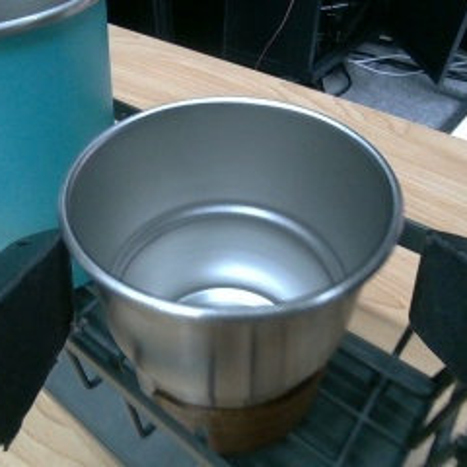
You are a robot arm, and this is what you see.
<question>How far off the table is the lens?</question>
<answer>19.2 centimeters.</answer>
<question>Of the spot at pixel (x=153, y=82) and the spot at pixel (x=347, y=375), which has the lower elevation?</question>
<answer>The spot at pixel (x=153, y=82).</answer>
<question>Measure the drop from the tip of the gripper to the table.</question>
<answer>10.5 centimeters.</answer>
